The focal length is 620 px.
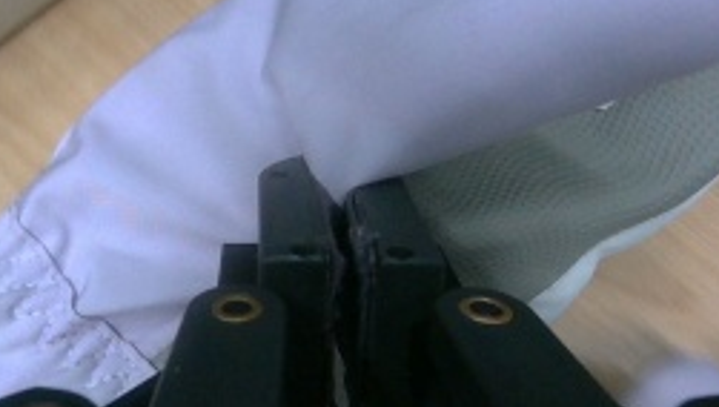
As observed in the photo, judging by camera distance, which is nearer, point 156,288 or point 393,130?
point 393,130

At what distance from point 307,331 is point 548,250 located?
0.244 feet

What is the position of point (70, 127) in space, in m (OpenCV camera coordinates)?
(-0.096, -0.025, 0.195)

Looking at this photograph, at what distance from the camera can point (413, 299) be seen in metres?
0.079

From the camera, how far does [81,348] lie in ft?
0.529

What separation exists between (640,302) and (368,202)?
133 mm

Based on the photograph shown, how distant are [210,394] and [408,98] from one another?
0.058m

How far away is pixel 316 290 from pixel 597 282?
0.142 meters

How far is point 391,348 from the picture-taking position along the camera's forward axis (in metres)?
0.080

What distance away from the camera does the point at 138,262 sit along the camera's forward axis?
0.524 ft

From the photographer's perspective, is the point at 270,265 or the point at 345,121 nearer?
the point at 270,265

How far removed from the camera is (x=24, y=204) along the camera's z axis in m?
0.174

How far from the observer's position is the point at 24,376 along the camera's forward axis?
0.156 m

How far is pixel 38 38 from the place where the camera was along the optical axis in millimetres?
206

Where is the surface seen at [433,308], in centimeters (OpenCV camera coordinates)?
(0.8, 1.2, 7.6)

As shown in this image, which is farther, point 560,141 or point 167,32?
point 167,32

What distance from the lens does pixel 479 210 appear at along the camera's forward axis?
0.411 feet
